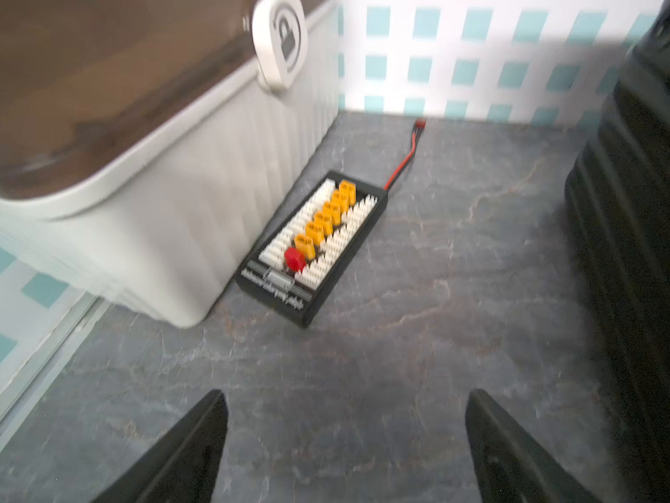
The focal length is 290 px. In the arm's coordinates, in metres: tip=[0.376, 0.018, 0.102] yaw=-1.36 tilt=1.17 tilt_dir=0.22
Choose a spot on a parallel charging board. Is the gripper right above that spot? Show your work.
Parallel charging board: pixel (313, 248)
Spot straight below the gripper: (346, 450)
Gap right in the picture ≈ -0.024 m
Gap up in the picture ≈ 0.127 m
Picture right, in the arm's axes = (cos(yaw), sin(yaw)) = (cos(-1.36), sin(-1.36)) = (0.209, -0.978)
Picture up, in the arm's axes = (-sin(yaw), cos(yaw)) = (0.978, 0.209)
Move = gap right × picture right + gap up × picture up = -0.024 × (0.209, -0.978) + 0.127 × (0.978, 0.209) = (0.119, 0.050) m
Target = tip + move = (0.376, 0.018) + (0.119, 0.050) = (0.495, 0.068) m
Distance to move = √(0.119² + 0.050²) = 0.129 m
Lined up (within 0.02 m)? 0.129 ≥ 0.02, so no
